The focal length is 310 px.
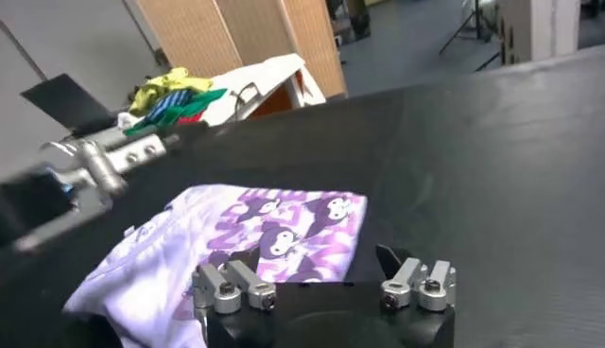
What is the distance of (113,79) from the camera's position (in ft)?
11.035

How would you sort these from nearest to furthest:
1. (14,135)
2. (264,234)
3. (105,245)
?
1. (264,234)
2. (105,245)
3. (14,135)

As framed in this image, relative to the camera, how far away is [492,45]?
2.604 m

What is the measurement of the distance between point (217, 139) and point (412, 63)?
2.797m

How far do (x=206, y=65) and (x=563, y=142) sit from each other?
93.75 inches

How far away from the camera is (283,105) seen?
4.287 ft

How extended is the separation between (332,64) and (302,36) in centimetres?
38.5

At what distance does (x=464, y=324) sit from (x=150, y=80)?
36.25 inches

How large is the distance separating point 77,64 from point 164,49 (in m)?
1.571

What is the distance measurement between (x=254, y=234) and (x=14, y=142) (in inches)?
135.59

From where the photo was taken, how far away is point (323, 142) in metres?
0.467

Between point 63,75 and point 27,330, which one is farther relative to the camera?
point 63,75

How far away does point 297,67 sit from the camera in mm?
1136

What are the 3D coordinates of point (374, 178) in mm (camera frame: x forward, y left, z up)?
(348, -79, 1)

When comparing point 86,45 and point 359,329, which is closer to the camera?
point 359,329

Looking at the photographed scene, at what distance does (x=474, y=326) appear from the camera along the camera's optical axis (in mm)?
187

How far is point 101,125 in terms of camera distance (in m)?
1.315

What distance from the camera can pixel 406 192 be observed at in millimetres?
310

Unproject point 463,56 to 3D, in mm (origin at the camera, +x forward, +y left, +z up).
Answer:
(2648, -1368, 1050)

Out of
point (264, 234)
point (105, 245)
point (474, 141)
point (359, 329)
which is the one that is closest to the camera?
point (359, 329)

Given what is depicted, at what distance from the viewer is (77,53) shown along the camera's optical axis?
3.083 meters

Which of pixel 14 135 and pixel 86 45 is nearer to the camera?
pixel 14 135

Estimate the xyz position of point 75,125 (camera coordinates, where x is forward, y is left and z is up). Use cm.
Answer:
(130.8, 97.3, 22.7)
